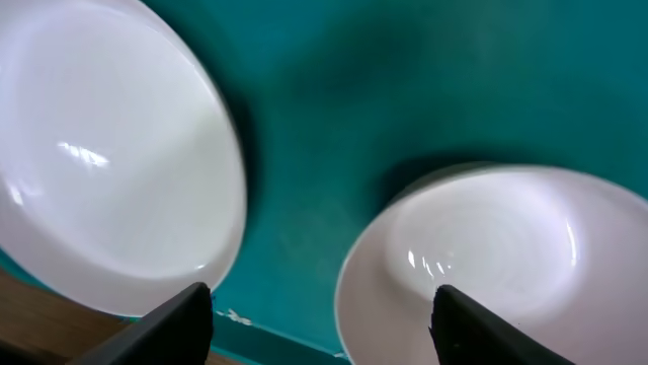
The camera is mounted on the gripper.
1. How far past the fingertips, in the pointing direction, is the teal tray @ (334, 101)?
3.2 in.
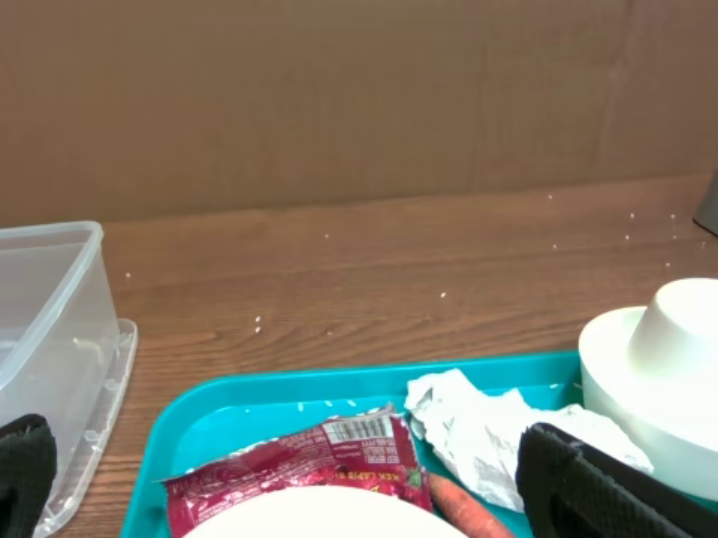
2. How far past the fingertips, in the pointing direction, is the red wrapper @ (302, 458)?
4.5 in.
